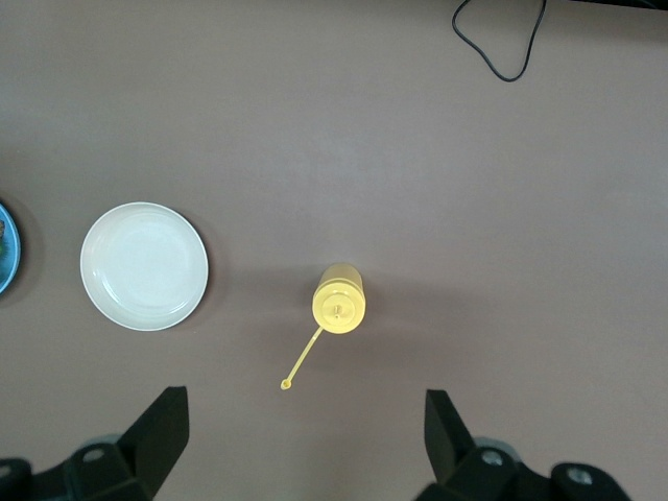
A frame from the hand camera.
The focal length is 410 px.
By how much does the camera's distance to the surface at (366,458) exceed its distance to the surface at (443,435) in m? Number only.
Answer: 0.539
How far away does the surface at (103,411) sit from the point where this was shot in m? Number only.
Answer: 0.662
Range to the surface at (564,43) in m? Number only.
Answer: 0.591
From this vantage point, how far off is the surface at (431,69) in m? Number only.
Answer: 0.599
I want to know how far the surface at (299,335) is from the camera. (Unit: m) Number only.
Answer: 0.642
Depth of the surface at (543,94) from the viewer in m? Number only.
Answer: 0.598
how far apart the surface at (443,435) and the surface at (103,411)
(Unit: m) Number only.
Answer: 0.714
